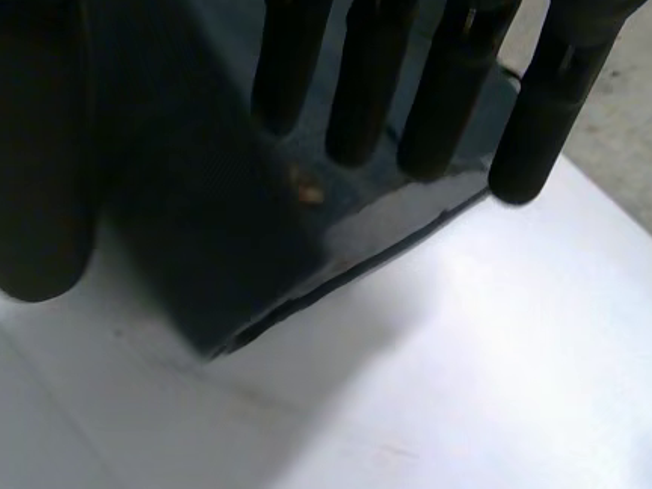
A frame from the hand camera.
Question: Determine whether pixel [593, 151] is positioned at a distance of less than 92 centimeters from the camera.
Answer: Yes.

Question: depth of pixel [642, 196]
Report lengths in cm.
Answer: Looks like 55 centimeters.

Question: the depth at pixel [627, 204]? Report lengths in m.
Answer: Around 0.56 meters.

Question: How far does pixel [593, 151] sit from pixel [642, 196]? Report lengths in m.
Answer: About 0.06 meters.

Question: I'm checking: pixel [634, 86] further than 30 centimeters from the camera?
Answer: Yes.

